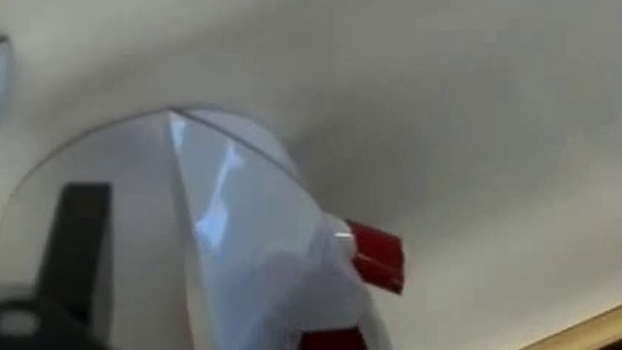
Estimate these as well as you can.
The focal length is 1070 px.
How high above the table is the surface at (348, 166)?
Its height is 0.0 centimetres.
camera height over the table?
The camera is at 15.3 centimetres.
